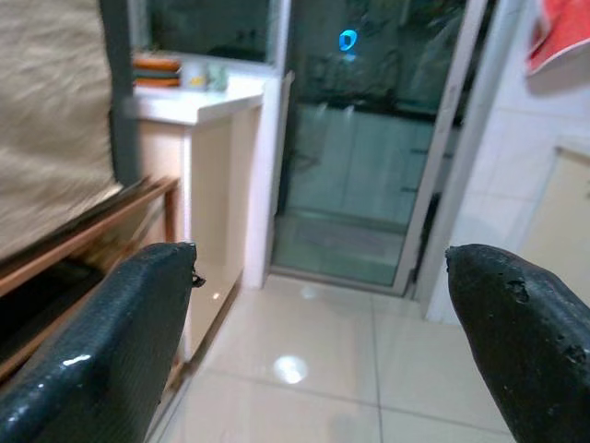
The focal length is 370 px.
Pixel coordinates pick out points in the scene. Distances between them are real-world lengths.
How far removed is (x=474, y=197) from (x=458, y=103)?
0.30 m

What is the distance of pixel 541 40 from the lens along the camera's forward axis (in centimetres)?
91.7

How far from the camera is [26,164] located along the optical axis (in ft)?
1.48

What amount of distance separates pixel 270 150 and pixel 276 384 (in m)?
0.73

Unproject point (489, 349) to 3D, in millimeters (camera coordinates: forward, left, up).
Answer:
(82, -43, -29)

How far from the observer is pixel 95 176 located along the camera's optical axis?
575mm

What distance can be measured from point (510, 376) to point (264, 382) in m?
1.09

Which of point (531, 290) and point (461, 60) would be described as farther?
point (461, 60)

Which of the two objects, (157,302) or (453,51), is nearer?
(157,302)

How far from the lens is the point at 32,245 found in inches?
18.99

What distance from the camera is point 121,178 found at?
2.112 ft

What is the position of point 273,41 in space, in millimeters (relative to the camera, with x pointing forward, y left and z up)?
(1152, 60, 541)

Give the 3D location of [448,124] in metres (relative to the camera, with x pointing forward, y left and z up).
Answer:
(1.186, -0.499, 0.295)

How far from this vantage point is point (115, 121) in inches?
23.65

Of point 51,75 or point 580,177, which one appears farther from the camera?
point 580,177

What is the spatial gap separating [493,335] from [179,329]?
72 millimetres

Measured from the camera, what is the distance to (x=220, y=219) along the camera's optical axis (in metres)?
1.06

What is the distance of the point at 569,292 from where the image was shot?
70mm

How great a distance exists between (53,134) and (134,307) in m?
0.52

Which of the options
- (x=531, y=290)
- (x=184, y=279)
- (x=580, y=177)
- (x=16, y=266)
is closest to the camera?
(x=531, y=290)

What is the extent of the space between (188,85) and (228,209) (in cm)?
37.5

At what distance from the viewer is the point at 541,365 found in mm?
66

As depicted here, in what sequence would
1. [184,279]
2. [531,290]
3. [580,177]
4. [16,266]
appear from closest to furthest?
1. [531,290]
2. [184,279]
3. [16,266]
4. [580,177]
